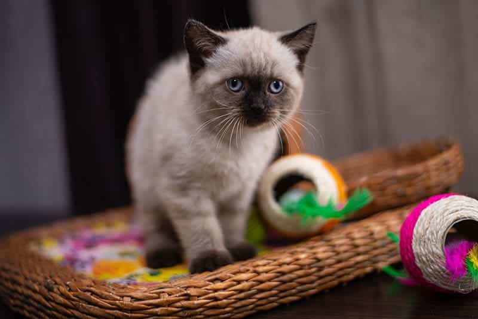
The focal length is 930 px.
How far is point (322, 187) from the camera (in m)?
0.668
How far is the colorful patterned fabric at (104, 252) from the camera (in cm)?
70.9
